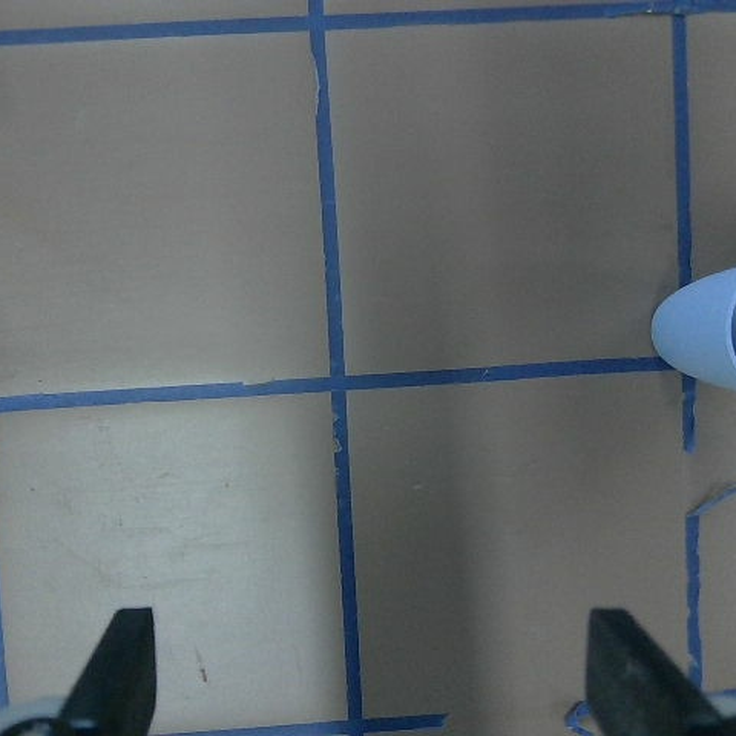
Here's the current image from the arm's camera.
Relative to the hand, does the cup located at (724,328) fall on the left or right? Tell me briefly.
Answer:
Right, I think.
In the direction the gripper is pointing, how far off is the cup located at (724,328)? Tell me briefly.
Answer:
23.5 cm forward.
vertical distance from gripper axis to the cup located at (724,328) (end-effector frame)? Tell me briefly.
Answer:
Moving 5.4 cm up aligns it.
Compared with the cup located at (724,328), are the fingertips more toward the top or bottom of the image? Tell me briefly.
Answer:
The fingertips are closer to the bottom edge than the cup located at (724,328).
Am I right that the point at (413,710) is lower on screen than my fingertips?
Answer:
Yes.
